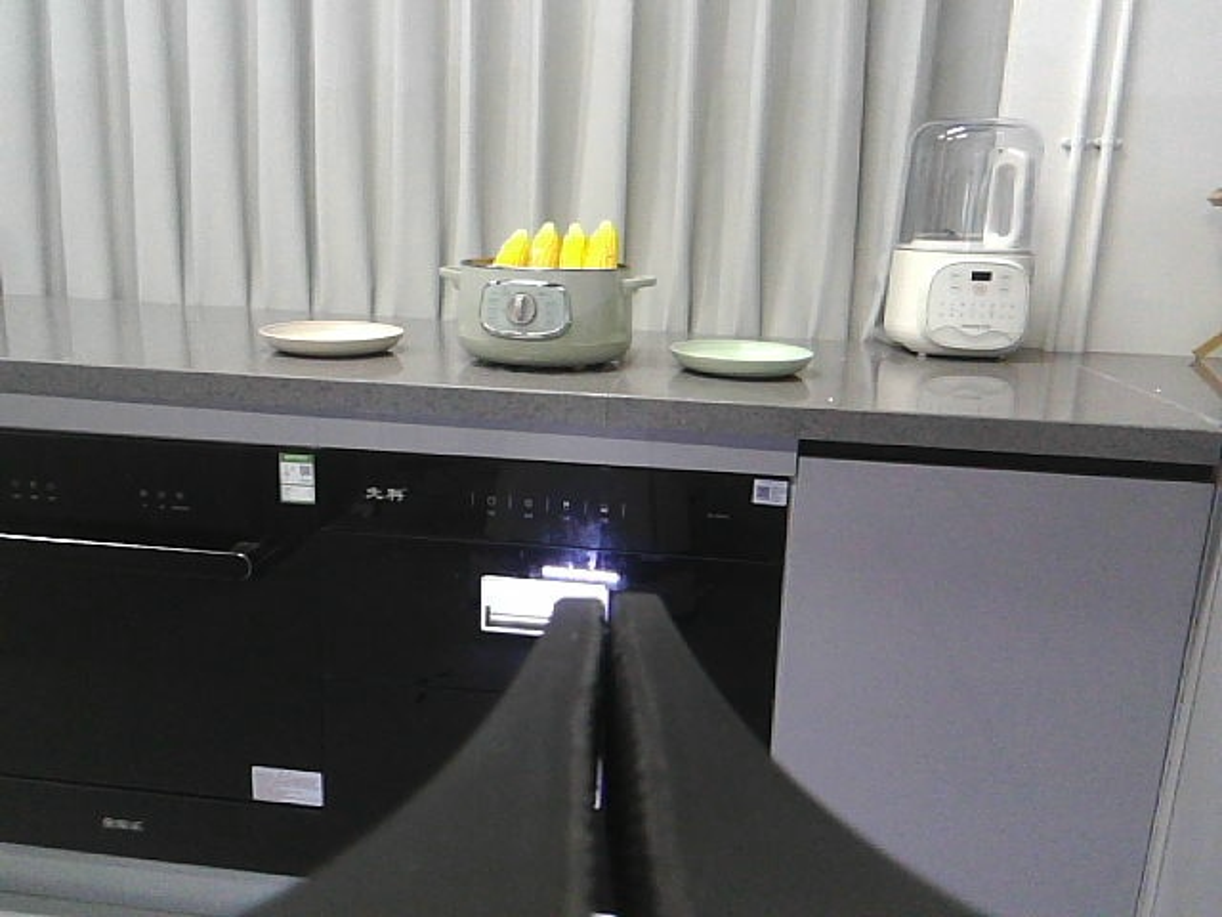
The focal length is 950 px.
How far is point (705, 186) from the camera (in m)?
1.66
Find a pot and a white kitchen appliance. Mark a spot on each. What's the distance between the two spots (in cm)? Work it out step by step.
Pot: pixel (524, 316), depth ≈ 129.7 cm
White kitchen appliance: pixel (961, 258), depth ≈ 143.3 cm
Offset across the image ≈ 65.0 cm
Depth offset = 143.3 - 129.7 = 13.6 cm
Distance = sqrt(offset across the image^2 + depth offset^2) = sqrt(65.0^2 + 13.6^2) = 66.4 cm
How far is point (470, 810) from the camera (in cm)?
7.4
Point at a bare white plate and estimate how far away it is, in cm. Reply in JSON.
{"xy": [715, 354], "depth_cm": 129.4}
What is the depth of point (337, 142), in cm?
171.4
